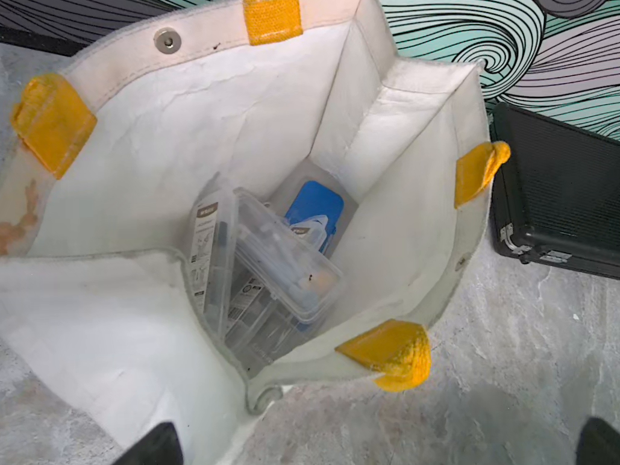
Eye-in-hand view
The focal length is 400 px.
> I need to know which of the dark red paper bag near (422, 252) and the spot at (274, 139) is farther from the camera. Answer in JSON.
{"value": null}
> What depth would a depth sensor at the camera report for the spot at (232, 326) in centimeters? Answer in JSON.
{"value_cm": 32.3}
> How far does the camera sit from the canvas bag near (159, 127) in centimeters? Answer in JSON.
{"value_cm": 28.1}
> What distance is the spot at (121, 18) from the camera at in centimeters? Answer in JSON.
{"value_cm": 47.2}
